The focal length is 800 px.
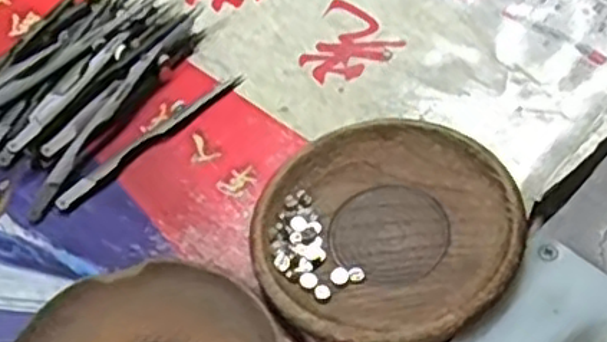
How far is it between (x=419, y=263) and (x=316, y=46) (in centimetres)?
14.1

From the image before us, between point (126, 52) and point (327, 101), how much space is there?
0.105 metres

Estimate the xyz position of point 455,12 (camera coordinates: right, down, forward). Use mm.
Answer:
(81, -84, 427)

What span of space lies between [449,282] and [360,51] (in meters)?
0.143

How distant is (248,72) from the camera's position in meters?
0.421

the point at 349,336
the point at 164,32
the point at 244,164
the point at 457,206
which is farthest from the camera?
the point at 164,32

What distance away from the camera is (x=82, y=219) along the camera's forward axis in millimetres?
383

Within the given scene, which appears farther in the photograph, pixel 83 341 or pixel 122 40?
pixel 122 40

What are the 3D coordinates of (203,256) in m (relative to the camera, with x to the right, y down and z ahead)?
(-0.044, 0.039, 0.362)

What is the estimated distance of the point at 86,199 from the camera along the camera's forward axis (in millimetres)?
388

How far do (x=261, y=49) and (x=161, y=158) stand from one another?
3.19 inches

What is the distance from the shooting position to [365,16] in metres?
0.432

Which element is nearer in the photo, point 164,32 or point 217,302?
point 217,302

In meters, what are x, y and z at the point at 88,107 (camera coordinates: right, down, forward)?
(-0.104, -0.030, 0.406)

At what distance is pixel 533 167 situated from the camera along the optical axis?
362mm

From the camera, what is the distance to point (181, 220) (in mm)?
376

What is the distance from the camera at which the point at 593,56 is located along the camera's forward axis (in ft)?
1.302

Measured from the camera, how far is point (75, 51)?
1.374 ft

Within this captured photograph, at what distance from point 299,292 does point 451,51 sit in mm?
158

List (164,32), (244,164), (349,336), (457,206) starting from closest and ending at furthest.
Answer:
(349,336), (457,206), (244,164), (164,32)

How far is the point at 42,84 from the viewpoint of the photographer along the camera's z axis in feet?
1.358

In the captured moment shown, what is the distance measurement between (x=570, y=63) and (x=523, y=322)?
0.483 ft

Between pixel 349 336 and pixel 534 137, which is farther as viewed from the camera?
pixel 534 137
